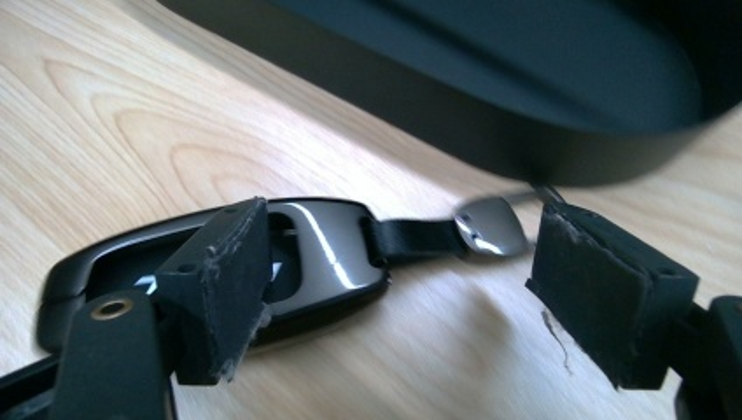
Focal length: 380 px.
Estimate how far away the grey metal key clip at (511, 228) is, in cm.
12.7
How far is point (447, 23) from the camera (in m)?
0.18
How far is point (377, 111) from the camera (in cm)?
14.4
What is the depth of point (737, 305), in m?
0.06
